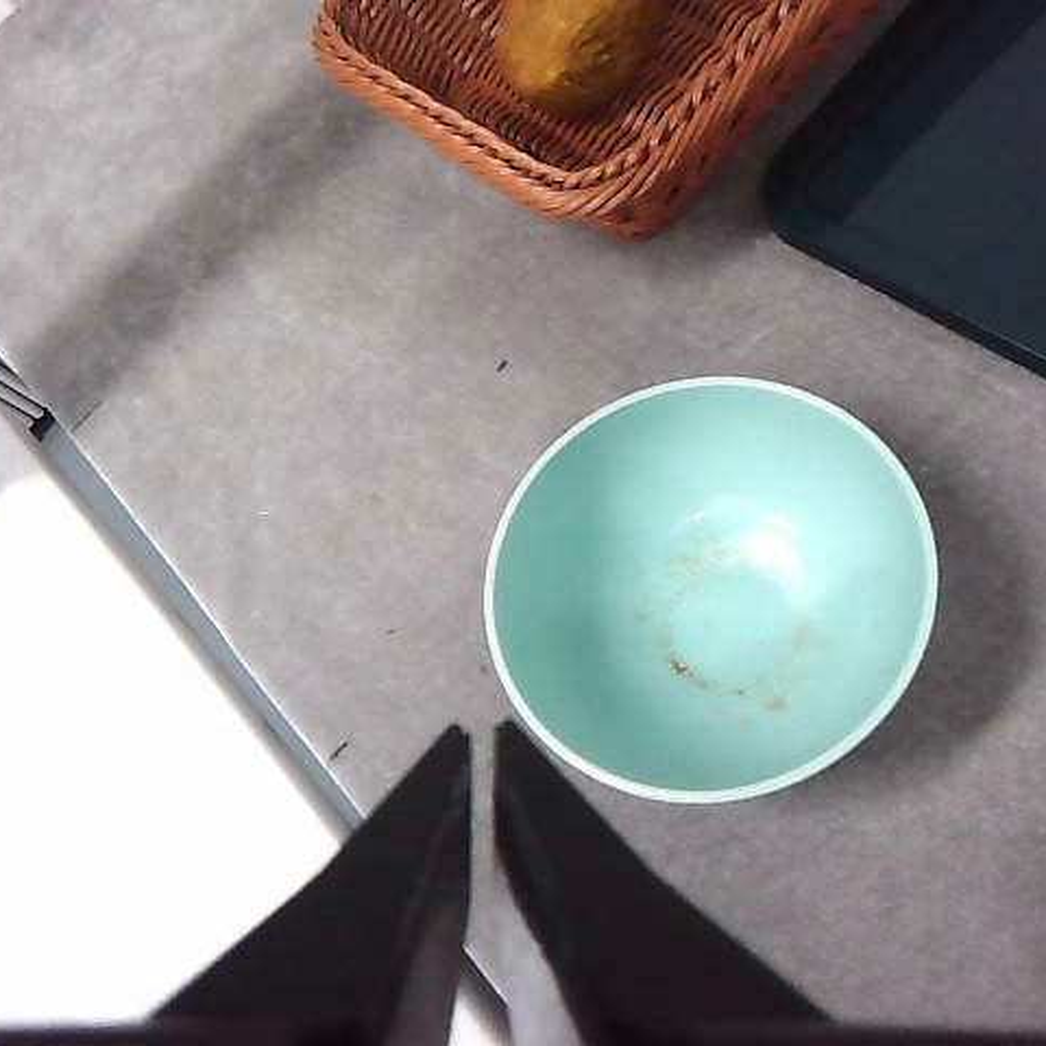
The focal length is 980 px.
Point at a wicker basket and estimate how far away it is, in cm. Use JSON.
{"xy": [622, 168], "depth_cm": 31.8}
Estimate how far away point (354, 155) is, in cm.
46.3
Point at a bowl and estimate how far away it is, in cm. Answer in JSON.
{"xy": [713, 572], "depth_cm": 31.6}
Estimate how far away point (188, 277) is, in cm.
47.5
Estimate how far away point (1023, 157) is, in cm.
33.0
